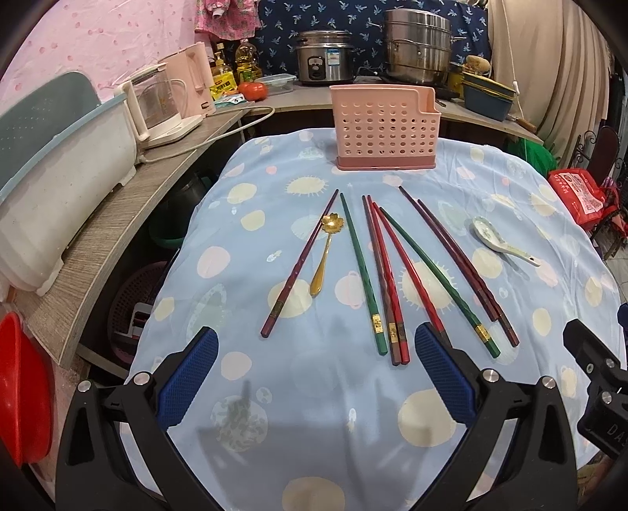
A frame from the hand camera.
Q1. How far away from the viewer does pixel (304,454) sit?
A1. 0.141m

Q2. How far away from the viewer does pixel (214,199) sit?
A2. 0.382m

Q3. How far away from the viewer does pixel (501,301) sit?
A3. 0.207m

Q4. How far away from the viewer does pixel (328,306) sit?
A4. 0.235m

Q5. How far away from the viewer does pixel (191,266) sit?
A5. 0.283m

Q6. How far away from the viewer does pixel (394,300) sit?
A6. 0.225m

